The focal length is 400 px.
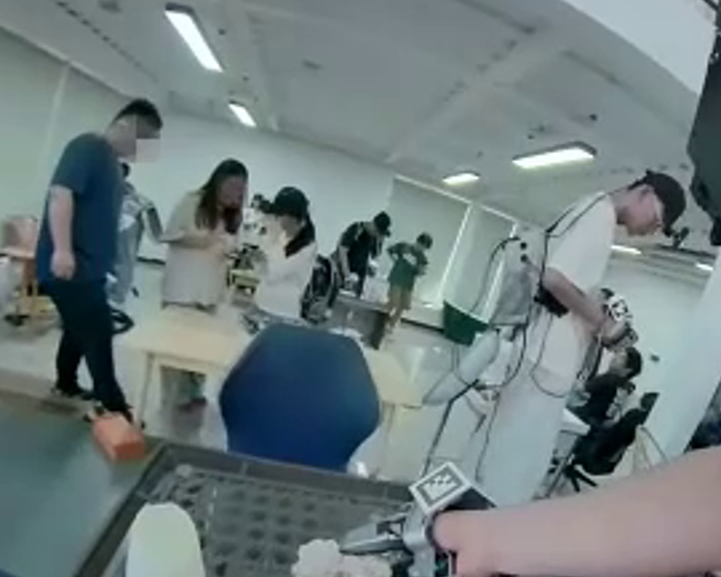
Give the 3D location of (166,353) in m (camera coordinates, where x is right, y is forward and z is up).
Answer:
(-0.858, 1.686, -0.262)

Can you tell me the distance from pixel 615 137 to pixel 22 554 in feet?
14.840

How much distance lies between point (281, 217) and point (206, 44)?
1814mm

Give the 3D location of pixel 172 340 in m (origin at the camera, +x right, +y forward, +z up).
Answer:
(-0.891, 1.819, -0.219)

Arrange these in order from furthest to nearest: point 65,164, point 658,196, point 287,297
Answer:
point 287,297 → point 65,164 → point 658,196

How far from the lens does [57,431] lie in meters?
1.577

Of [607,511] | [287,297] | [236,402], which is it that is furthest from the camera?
[287,297]

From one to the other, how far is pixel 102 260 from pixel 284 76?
341.6 cm

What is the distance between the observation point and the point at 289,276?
2378mm

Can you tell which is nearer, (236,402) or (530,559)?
(530,559)

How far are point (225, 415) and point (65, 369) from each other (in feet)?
6.186

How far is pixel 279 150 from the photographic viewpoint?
5342mm

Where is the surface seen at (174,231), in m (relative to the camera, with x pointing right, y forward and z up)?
(-1.095, 2.350, 0.369)

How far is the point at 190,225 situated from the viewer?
7.640ft

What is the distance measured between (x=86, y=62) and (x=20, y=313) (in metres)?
2.911

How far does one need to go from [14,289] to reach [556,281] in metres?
4.454

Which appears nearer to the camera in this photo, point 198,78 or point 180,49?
point 180,49

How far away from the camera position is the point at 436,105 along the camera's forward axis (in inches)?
163.28

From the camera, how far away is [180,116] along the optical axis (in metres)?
5.376

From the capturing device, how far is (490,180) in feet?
15.786

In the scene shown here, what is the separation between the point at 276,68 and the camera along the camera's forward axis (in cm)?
431.4

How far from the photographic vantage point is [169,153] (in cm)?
539.0

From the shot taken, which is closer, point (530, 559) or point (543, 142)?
point (530, 559)
